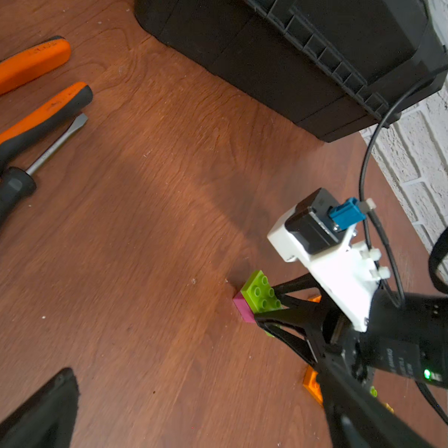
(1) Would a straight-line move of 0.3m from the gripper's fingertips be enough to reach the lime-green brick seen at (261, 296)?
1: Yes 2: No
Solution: 1
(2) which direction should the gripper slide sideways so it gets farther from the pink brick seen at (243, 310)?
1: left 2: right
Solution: 1
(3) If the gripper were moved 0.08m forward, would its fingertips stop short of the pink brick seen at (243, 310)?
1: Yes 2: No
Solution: 1
